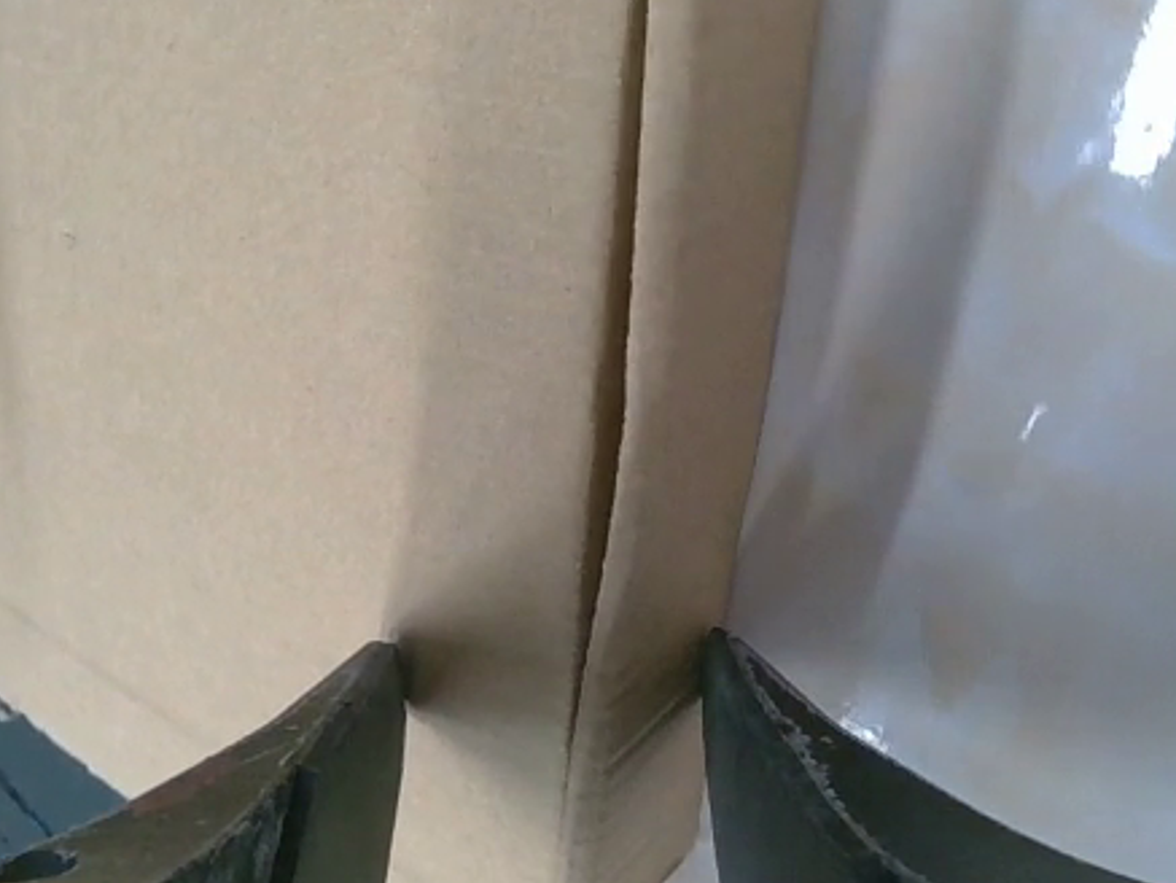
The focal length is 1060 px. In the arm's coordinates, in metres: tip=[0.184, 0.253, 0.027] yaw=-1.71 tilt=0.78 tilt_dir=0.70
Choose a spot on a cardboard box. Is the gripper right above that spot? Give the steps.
Cardboard box: at (308, 273)
Spot straight below the gripper: (554, 660)
Gap right in the picture ≈ -0.026 m
Gap up in the picture ≈ 0.054 m
Picture right, in the arm's axes = (cos(yaw), sin(yaw)) = (cos(-1.71), sin(-1.71)) = (-0.139, -0.990)
Picture up, in the arm's axes = (-sin(yaw), cos(yaw)) = (0.990, -0.139)
Move = gap right · picture right + gap up · picture up = -0.026 · (-0.139, -0.990) + 0.054 · (0.990, -0.139) = (0.057, 0.018) m
New position = tip + move = (0.184, 0.253) + (0.057, 0.018) = (0.241, 0.271) m
Distance to move = √(0.057² + 0.018²) = 0.060 m
Lined up (within 0.02 m)? 0.060 ≥ 0.02, so no
